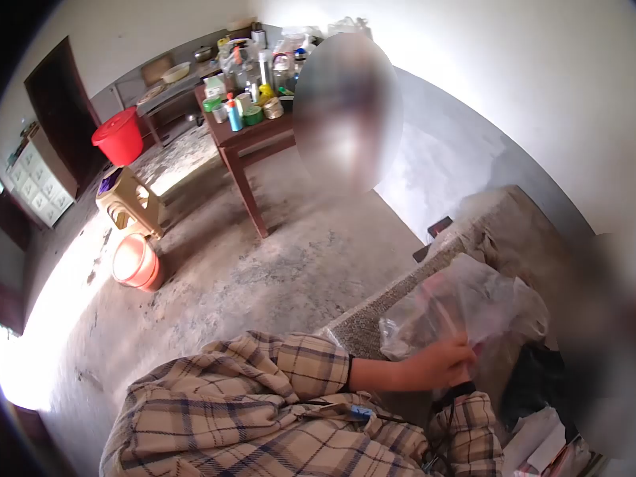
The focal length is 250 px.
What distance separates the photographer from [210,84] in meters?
1.128

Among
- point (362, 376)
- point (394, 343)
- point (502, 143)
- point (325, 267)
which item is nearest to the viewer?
point (362, 376)

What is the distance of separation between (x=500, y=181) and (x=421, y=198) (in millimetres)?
574

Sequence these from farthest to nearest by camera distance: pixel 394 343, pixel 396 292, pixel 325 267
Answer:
pixel 325 267
pixel 396 292
pixel 394 343

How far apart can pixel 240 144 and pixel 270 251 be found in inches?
29.95

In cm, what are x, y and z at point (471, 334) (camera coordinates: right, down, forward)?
(24.0, 15.5, 31.4)

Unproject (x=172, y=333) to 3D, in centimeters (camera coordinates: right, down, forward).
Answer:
(-101.3, 62.7, 137.1)

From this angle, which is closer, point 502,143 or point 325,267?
point 502,143

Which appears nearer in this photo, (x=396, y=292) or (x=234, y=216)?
(x=396, y=292)

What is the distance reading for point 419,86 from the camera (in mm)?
938

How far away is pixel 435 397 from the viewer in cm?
33.5

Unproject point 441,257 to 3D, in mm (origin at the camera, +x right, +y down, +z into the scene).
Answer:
(332, 52, 603)

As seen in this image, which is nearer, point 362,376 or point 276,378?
point 276,378

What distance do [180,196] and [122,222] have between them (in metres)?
0.667

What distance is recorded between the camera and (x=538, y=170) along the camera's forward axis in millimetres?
593

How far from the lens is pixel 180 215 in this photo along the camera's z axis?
73.10 inches

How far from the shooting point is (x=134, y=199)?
5.148 ft

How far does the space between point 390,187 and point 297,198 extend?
0.667 m

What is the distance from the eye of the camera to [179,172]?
220.0cm

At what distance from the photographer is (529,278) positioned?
506 mm

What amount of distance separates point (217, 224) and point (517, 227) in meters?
1.815

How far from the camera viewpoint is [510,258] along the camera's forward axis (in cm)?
55.7

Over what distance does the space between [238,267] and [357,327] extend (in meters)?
1.189
